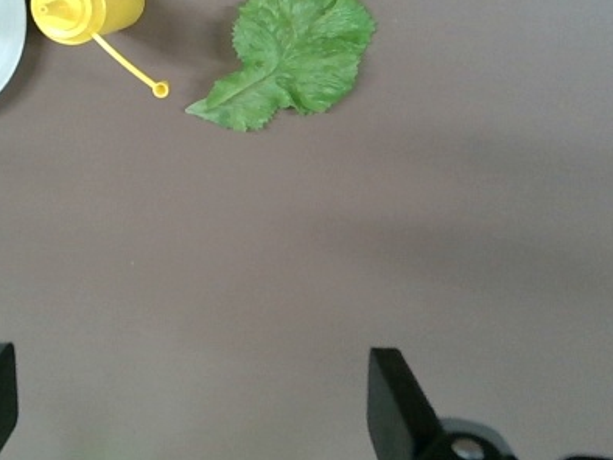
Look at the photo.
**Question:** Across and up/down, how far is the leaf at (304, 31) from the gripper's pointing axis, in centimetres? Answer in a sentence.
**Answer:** To line the gripper up with the leaf at (304, 31) in its own frame, it should move 7.0cm to the right and 11.2cm up.

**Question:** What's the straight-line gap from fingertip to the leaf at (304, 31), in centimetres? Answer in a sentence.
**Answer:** The leaf at (304, 31) sits 37.5cm from the gripper's fingertips.

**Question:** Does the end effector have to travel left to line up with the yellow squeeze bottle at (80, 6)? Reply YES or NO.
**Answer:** YES

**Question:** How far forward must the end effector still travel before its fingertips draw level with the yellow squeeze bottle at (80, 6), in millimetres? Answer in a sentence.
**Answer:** Along the tool axis, the yellow squeeze bottle at (80, 6) sits beyond the tool tip by 218mm.

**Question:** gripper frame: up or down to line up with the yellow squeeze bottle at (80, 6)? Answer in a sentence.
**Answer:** In the gripper's frame, pointing straight at the yellow squeeze bottle at (80, 6) requires the gripper to move up.

